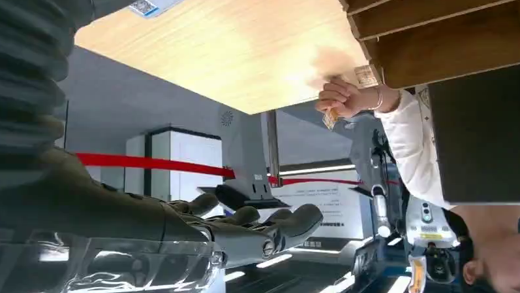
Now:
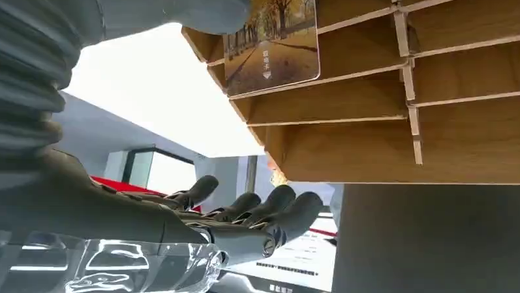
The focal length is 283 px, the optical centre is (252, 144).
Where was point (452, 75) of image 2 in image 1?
out of view
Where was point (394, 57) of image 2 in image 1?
out of view
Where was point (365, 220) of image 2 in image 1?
[459, 117]
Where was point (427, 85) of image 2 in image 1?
out of view
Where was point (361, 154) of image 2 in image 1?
[464, 49]
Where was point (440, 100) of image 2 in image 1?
out of view
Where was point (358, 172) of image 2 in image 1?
[465, 66]
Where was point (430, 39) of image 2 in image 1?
out of view
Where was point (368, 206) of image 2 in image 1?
[460, 105]
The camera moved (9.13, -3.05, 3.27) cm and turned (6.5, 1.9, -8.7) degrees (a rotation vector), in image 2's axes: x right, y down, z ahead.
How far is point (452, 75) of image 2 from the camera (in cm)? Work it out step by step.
Match in image 1: out of view, so can't triangulate
Depth ≈ 13.9 cm
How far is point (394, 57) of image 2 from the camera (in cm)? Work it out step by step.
Match in image 1: out of view, so can't triangulate
Depth ≈ 12.9 cm
